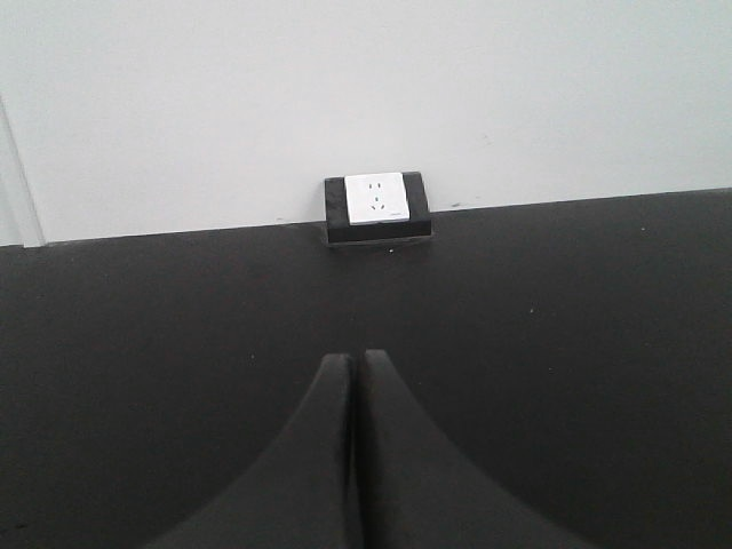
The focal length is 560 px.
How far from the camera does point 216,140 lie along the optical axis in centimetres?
80.6

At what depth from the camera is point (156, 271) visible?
0.738 meters

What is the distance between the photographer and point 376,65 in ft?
2.551

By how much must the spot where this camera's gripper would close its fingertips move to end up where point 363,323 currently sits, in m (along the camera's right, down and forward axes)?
(0.009, 0.049, 0.478)

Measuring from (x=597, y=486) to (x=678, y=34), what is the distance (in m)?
0.670

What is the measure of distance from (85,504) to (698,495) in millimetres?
421

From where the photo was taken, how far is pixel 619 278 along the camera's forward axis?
2.143 ft

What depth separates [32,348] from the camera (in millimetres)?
594

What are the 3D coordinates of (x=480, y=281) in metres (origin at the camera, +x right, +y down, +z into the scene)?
(0.149, 0.039, 0.666)

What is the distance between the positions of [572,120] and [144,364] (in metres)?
0.664

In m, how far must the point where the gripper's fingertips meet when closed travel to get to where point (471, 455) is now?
0.337

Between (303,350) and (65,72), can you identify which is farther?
(65,72)

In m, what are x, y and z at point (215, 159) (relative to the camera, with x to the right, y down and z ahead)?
(-0.200, -0.129, 0.818)

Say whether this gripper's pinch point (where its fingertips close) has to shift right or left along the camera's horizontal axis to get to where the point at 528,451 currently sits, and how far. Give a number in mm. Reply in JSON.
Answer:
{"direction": "right", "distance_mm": 130}

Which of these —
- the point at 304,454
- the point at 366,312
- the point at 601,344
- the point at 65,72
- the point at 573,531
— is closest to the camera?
the point at 304,454

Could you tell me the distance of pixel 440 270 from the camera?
27.41 inches

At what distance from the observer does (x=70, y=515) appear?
39.7cm

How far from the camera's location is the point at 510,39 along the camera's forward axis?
0.775 metres

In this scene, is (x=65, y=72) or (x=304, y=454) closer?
(x=304, y=454)

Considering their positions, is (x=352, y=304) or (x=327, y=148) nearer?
(x=352, y=304)

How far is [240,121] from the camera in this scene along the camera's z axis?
79.7 cm

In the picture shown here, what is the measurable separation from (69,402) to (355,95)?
1.707ft

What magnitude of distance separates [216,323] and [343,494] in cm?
56.6

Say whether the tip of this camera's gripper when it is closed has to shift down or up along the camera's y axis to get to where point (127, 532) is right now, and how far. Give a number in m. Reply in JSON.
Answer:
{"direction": "down", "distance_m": 0.160}

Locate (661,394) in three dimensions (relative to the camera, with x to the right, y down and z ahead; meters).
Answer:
(0.254, 0.121, 0.472)

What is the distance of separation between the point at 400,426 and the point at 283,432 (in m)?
0.018

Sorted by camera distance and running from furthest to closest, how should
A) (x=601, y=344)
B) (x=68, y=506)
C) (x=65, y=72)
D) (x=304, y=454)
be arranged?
(x=65, y=72) > (x=601, y=344) > (x=68, y=506) > (x=304, y=454)
